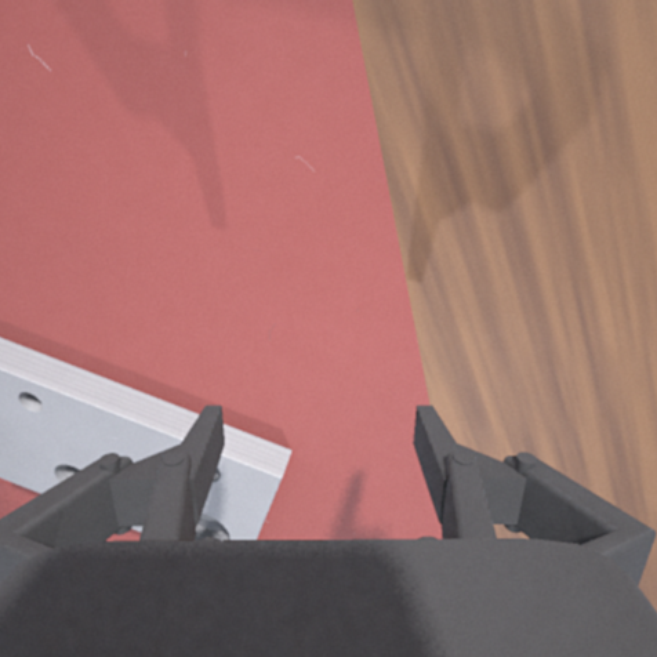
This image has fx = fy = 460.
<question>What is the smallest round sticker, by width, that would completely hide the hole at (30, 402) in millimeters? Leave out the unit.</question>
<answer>12</answer>
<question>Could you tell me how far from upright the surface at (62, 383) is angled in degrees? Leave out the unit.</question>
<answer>1</answer>
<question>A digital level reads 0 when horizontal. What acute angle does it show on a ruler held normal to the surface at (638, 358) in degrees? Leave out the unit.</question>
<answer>90</answer>
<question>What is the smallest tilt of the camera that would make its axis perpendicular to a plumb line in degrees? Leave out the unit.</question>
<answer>57</answer>
